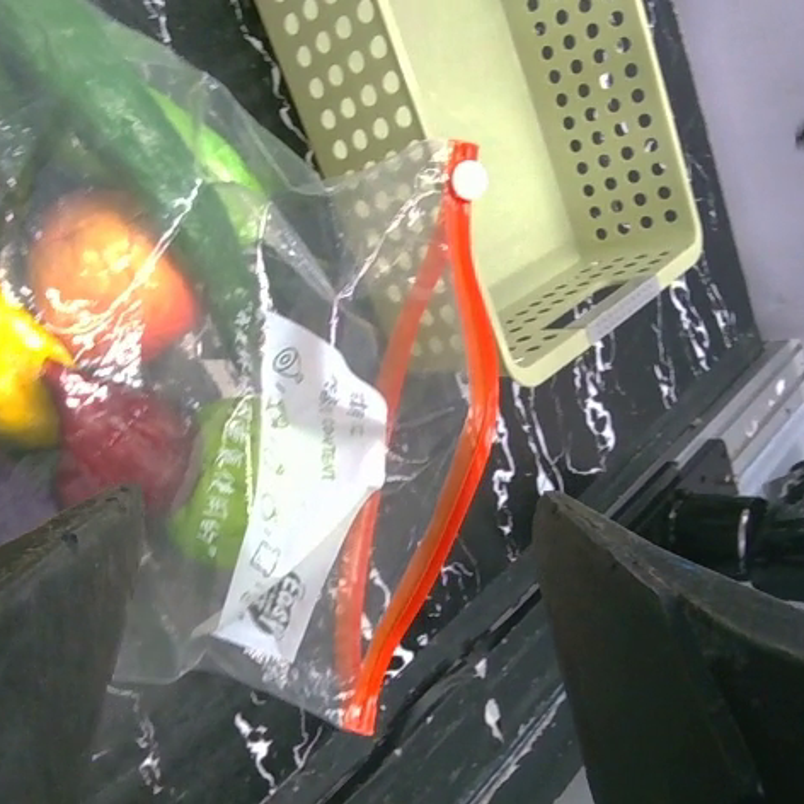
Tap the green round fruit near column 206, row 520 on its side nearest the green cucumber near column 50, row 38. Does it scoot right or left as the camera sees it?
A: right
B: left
A
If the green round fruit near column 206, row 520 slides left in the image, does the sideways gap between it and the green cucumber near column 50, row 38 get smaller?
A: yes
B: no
A
